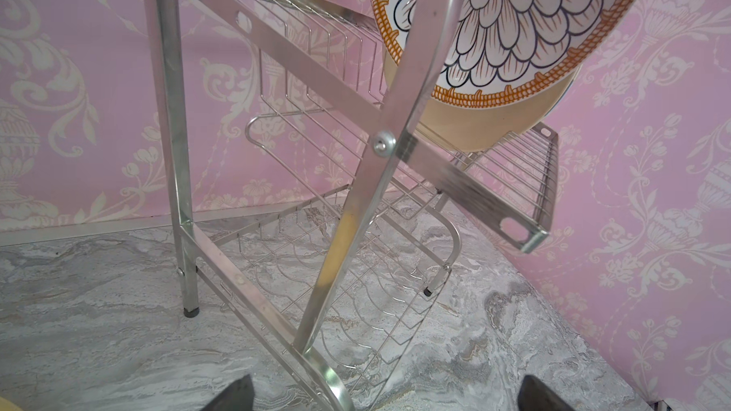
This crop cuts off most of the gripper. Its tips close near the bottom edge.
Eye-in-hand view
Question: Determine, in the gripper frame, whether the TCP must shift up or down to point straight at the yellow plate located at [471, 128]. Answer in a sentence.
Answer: In the tool frame, pointing straight at the yellow plate located at [471, 128] requires the gripper to move up.

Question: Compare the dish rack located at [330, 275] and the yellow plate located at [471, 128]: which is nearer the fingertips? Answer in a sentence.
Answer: Of the two candidates, the dish rack and the yellow plate located at [471, 128], the one nearest the TCP is the dish rack.

